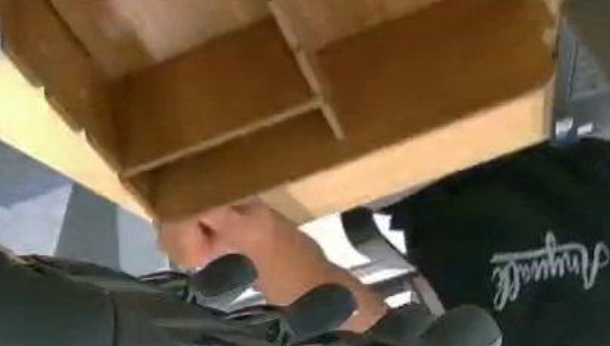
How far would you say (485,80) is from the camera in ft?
0.912

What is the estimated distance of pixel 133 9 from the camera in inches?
11.53

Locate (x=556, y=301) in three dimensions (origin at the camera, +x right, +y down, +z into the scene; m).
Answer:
(0.332, 0.169, 0.855)

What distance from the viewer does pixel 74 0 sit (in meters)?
0.288

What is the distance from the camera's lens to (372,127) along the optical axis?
0.288 meters

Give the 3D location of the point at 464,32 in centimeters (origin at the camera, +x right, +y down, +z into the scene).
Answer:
(7.2, -6.3, 29.0)

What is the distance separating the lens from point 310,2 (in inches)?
11.65

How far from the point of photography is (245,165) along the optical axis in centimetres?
30.4

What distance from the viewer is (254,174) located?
30.1cm

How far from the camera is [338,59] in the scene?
1.007 ft

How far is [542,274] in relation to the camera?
876mm
